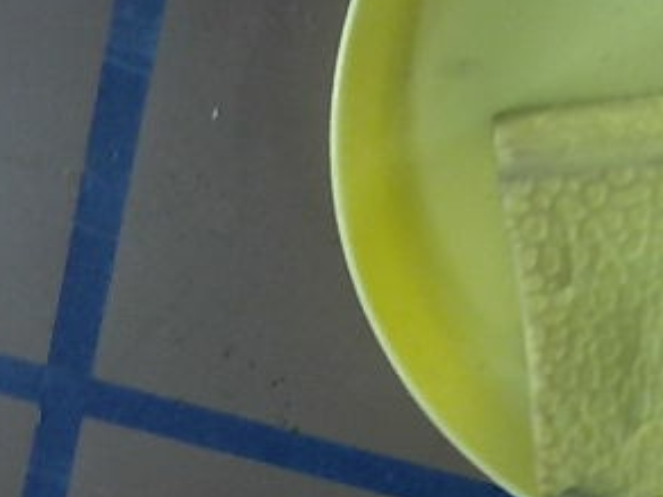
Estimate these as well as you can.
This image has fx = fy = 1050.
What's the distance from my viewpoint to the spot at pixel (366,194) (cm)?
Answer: 20.7cm
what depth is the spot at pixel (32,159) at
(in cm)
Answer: 22.9cm
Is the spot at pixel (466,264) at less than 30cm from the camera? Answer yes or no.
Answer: yes
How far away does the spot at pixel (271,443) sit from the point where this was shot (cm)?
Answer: 24.3cm
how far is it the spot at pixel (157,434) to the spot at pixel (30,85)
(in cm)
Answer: 8.2cm
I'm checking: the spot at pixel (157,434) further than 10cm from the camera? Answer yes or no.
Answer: yes
